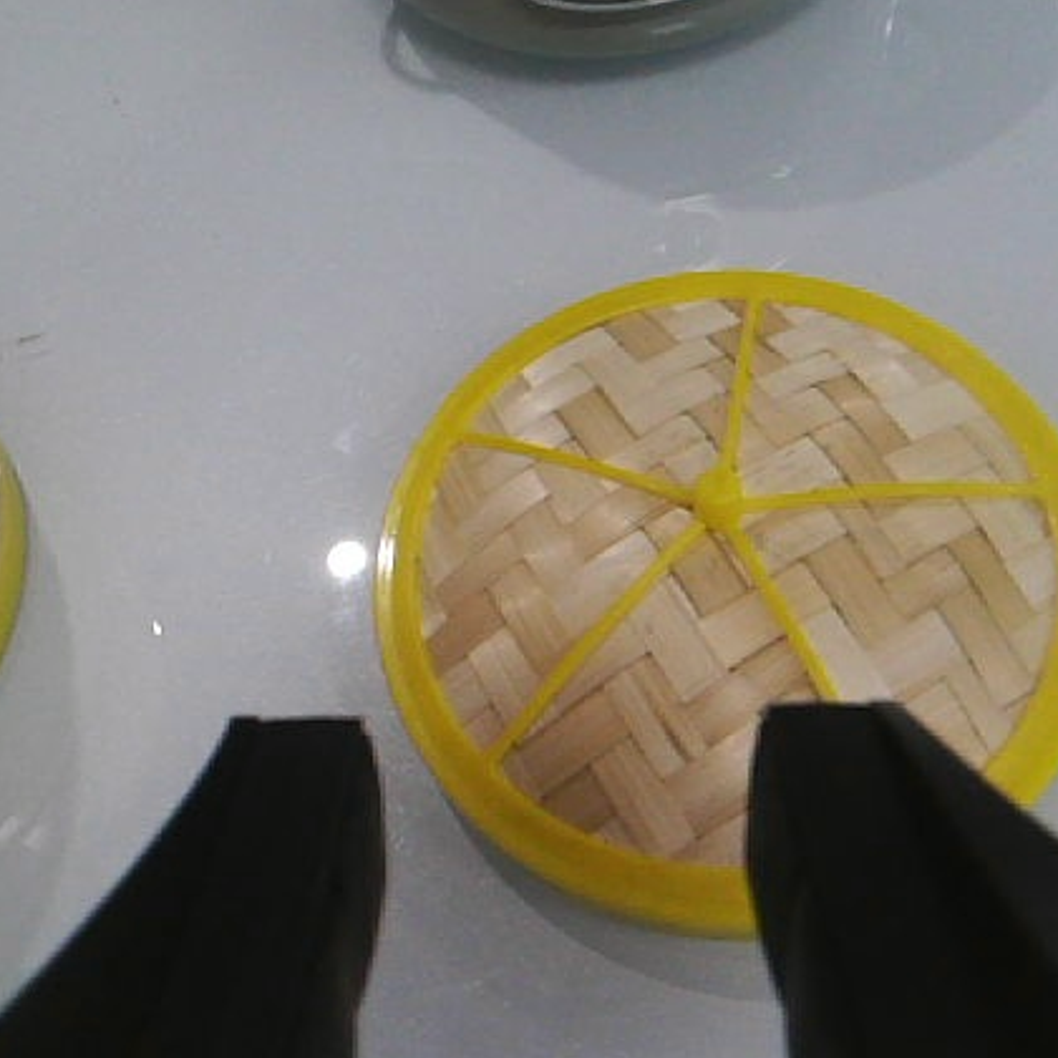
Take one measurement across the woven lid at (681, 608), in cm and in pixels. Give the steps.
Actual size: about 21.8 cm
Edge pixels: (415, 731), (1055, 436)
Size in pixels = sqrt((1055 - 415)^2 + (731 - 436)^2) = 705 px
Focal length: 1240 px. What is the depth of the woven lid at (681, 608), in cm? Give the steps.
Depth = focal length * actual size / size in pixels = 1240 * 21.8 / 705 = 38.3 cm
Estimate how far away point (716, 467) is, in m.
0.379
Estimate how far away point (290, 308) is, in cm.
49.0
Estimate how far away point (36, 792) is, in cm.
39.4
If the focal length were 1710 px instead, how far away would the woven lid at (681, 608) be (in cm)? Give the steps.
Depth = focal length * actual size / size in pixels = 1710 * 21.8 / 705 = 52.9 cm
